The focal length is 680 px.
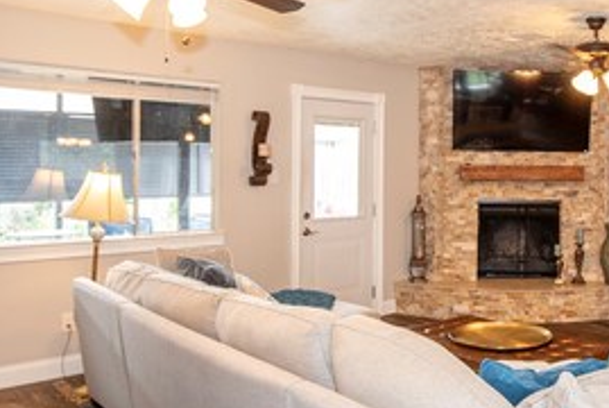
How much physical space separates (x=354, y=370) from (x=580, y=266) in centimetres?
476

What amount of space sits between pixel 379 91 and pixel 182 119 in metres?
1.82

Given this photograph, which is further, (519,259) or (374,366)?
(519,259)

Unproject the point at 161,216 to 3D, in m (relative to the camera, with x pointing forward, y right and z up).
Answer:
(5.47, -0.99, -0.08)

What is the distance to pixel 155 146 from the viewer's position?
539 cm

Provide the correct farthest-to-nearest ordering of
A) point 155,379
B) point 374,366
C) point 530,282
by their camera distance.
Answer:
point 530,282 > point 155,379 > point 374,366

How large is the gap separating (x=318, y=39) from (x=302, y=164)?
1.14m

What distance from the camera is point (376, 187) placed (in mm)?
6398

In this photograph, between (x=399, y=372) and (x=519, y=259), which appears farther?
(x=519, y=259)

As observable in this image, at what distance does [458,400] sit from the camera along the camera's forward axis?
5.76ft

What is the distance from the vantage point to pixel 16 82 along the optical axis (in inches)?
192

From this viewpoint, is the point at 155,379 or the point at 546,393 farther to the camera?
the point at 155,379

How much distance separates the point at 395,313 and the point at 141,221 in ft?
7.98

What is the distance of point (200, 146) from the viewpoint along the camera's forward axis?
5.55 m

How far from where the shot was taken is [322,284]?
6.18 metres

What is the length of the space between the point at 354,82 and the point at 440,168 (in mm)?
1190

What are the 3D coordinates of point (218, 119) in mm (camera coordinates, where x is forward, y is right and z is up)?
(5573, -614, 666)

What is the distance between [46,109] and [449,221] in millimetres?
3468

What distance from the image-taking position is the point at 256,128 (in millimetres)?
5659

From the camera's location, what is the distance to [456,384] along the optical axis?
180 cm

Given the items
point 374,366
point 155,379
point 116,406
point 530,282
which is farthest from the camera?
point 530,282

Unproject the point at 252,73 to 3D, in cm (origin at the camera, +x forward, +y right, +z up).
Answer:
(565, -37, 104)

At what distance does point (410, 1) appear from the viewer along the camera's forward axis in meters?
3.92
